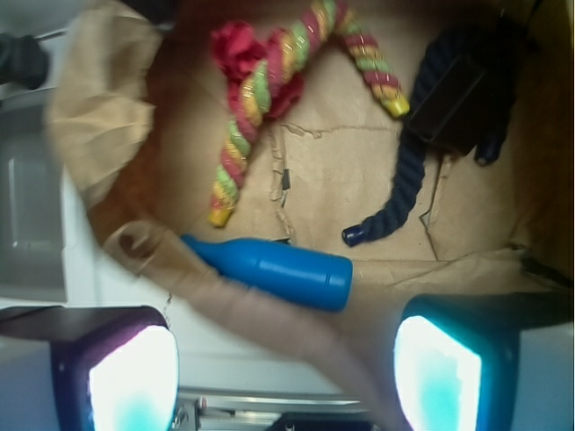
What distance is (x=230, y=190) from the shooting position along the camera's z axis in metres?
0.18

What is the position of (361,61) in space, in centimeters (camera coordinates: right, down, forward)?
(5.7, -10.3, 18.8)

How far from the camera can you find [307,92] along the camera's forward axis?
197 mm

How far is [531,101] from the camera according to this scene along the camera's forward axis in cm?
16.7

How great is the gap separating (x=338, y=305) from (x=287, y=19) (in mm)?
185

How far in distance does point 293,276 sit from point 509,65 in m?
0.18

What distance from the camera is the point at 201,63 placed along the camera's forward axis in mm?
200

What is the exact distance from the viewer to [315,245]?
199 mm

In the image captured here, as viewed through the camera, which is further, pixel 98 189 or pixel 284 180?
pixel 284 180

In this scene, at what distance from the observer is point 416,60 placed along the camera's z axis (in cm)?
18.8

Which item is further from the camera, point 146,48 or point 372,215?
point 372,215

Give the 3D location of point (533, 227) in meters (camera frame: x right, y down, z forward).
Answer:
(0.165, 0.005, 0.175)

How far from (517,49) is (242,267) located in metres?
0.21

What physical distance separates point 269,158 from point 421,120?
0.313 feet

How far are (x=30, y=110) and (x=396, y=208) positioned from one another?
0.31 m

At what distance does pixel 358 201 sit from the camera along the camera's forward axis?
19.9 centimetres

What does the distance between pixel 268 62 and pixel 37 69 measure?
212 mm

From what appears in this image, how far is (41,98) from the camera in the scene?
23.5 cm

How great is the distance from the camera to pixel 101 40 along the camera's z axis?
112 mm

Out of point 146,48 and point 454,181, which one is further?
point 454,181

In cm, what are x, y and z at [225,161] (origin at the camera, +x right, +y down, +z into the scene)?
(-2.9, -3.5, 17.8)
